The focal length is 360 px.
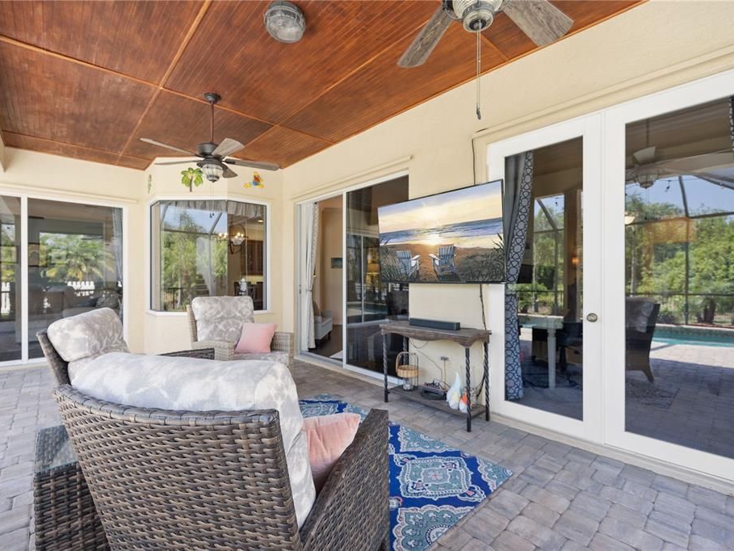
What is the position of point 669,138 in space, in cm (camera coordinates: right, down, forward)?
(197, -89, 234)

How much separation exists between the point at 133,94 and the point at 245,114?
1.04 m

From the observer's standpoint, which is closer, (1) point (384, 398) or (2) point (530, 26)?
(2) point (530, 26)

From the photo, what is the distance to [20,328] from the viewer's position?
517 centimetres

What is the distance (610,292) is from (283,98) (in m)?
3.36

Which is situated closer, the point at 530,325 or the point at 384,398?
the point at 530,325

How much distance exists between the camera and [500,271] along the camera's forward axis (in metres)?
3.00

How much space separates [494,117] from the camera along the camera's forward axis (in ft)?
10.3

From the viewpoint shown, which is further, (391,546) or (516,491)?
(516,491)

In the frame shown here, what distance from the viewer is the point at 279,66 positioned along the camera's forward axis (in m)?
3.05

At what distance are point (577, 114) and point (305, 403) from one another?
341cm

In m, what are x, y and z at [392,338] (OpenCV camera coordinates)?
(0.31, 0.77, 4.45)

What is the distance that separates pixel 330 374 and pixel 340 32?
147 inches

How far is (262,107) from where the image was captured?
12.5ft

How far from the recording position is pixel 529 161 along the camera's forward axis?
9.84ft

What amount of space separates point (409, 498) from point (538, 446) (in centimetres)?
120

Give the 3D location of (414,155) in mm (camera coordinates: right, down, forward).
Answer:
(508, -1274, 3834)

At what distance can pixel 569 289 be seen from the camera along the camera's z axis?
110 inches

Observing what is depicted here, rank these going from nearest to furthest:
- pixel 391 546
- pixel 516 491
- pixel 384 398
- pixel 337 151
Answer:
pixel 391 546, pixel 516 491, pixel 384 398, pixel 337 151

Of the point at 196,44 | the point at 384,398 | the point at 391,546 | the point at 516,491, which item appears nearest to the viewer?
the point at 391,546

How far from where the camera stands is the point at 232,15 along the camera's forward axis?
2.47 m

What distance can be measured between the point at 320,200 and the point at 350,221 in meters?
0.85

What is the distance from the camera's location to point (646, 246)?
2.42 meters
